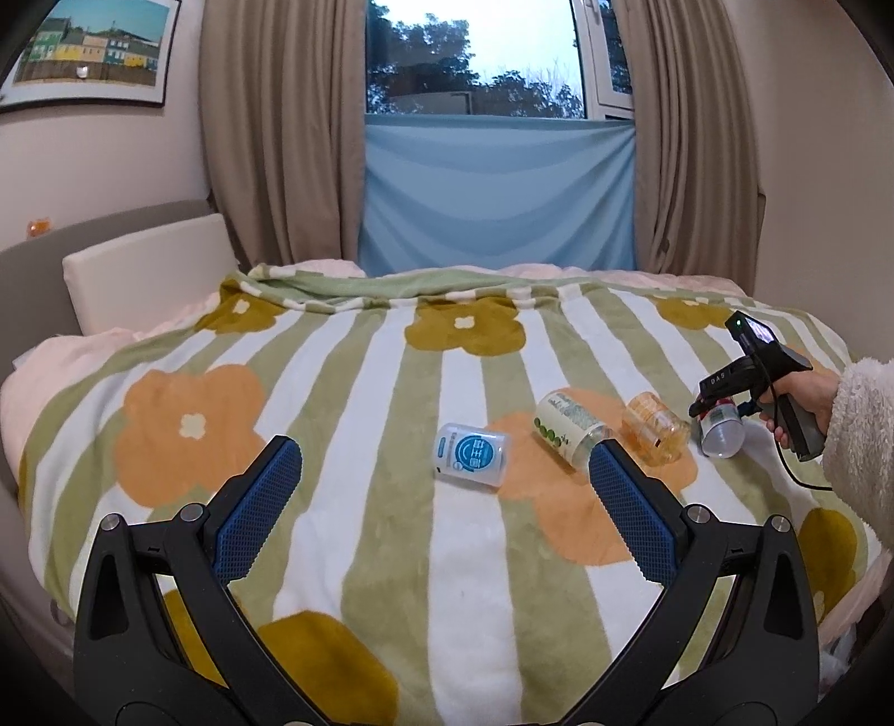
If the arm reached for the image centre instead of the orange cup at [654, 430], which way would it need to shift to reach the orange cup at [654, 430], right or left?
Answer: right
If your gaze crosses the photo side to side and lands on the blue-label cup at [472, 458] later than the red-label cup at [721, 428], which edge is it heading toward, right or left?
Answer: left
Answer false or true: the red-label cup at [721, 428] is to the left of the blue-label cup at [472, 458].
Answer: false
